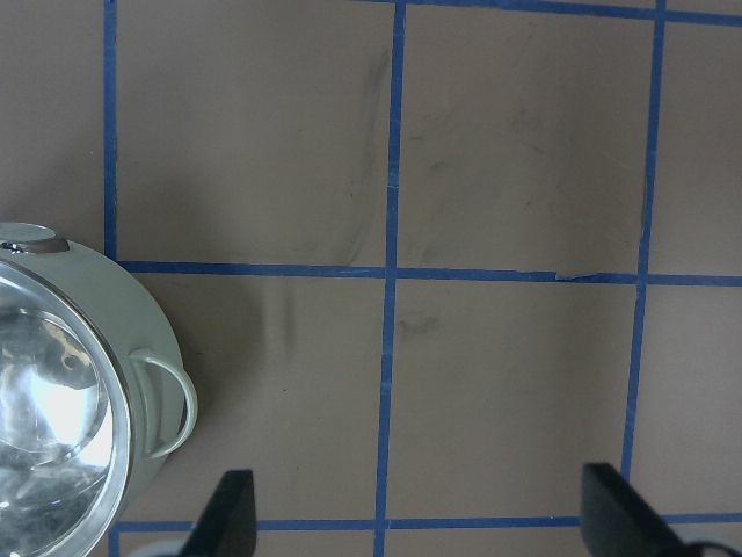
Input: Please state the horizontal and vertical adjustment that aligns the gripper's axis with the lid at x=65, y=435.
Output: You'd move 24.9 centimeters to the left and 8.5 centimeters down.
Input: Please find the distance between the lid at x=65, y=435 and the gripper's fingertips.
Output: It's 35.9 centimeters.
